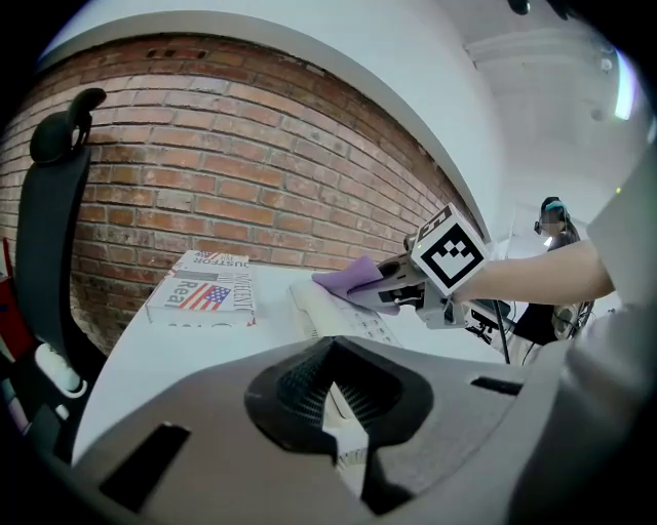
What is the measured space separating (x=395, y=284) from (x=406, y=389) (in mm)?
153

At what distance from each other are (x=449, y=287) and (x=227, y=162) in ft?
1.800

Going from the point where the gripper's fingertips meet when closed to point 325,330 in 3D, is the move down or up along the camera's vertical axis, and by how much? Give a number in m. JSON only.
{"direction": "down", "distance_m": 0.027}

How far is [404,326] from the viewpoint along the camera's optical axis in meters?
0.362

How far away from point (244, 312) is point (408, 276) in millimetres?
242

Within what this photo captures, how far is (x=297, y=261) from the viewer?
54.5 cm

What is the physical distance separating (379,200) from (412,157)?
12.38 inches

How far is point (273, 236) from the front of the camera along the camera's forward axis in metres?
0.476

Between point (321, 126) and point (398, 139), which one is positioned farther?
point (398, 139)

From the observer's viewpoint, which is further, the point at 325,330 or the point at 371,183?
the point at 371,183

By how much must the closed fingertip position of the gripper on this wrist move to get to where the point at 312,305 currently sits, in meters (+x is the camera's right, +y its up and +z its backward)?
(-0.032, -0.005, -0.092)

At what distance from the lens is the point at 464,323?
0.180 metres

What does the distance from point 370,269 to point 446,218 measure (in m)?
0.121

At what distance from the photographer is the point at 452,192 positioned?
0.896 metres

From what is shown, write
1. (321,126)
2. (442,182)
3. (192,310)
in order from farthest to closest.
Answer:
(442,182) → (321,126) → (192,310)

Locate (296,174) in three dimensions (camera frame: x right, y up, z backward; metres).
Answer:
(-0.106, 0.270, -0.440)

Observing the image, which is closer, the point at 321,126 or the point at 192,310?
the point at 192,310

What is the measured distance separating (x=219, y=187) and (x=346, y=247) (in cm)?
48.6

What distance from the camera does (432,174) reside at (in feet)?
2.412

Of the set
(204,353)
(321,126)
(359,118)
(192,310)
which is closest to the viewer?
(204,353)

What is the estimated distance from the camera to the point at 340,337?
0.108 m

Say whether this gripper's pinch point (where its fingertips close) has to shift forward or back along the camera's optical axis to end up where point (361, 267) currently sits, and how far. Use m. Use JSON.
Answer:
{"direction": "forward", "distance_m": 0.118}

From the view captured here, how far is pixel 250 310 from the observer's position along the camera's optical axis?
8.76 inches

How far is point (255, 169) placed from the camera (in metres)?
0.382

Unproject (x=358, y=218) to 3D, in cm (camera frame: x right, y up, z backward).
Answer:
(11.5, 17.1, -60.5)

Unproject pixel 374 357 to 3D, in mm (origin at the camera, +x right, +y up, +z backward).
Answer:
(24, -53, -75)

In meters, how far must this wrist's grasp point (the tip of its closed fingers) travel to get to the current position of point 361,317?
0.159
